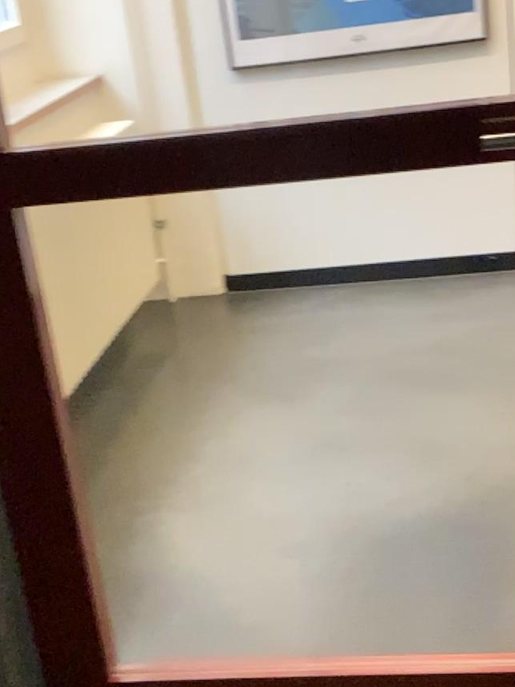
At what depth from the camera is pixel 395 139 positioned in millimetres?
1902

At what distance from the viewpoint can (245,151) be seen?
1.93 m

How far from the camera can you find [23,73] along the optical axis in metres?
4.70

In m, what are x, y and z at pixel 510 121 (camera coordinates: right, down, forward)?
(0.37, -0.33, 1.88)

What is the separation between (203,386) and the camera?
400 centimetres

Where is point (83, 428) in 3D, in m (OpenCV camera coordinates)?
(-0.51, 0.25, 3.76)

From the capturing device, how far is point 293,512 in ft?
10.3

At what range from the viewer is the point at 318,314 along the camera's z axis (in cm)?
453

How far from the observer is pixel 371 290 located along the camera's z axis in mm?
4681

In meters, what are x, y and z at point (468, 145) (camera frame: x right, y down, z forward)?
(0.31, -0.29, 1.89)

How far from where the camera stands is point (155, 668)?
250 cm

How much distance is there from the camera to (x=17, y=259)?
7.00 ft
